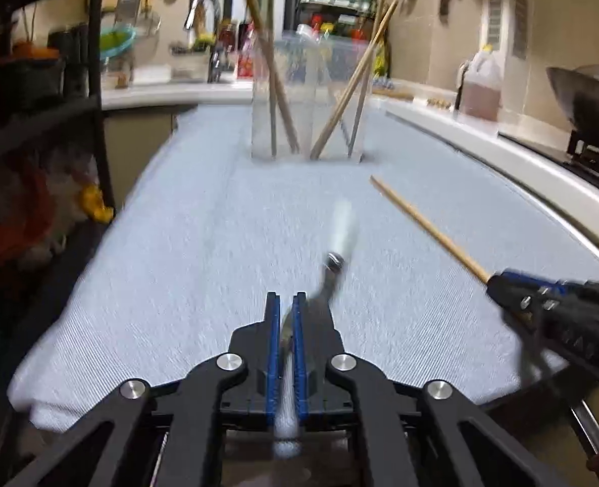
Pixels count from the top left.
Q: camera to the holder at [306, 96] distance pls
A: 33.5cm
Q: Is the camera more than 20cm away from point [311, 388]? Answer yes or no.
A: No
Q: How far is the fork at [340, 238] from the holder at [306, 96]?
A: 20.1cm
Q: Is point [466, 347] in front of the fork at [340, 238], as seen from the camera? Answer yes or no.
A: Yes
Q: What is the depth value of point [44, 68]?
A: 43.0cm
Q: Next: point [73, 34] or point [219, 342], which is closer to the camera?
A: Point [219, 342]
